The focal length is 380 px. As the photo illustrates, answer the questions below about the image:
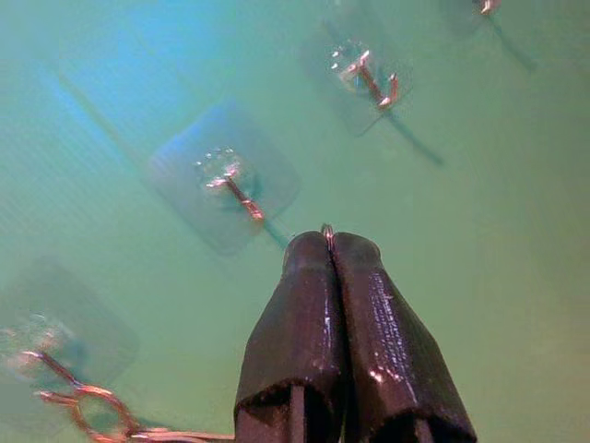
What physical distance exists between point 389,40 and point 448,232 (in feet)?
0.385

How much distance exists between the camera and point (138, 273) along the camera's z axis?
180 mm

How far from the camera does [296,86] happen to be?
0.201 meters

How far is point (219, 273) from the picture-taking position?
0.632 ft

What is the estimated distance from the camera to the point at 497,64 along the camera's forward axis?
0.795 feet

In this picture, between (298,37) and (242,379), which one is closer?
(242,379)

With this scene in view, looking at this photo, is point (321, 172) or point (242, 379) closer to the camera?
point (242, 379)

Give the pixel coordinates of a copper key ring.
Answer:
(93,410)

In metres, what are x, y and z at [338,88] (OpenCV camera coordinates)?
(0.024, -0.074, 0.208)

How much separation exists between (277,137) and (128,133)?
0.238 ft

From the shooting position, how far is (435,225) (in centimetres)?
22.4

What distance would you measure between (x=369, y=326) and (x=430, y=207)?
17.5cm

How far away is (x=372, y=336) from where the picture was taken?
63mm

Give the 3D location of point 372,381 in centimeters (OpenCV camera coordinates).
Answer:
(1.2, 2.5, 5.9)

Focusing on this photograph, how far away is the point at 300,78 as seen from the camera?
0.201 m

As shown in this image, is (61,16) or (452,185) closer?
(61,16)

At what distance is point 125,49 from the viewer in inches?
6.88

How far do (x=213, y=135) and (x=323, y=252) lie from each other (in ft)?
0.401
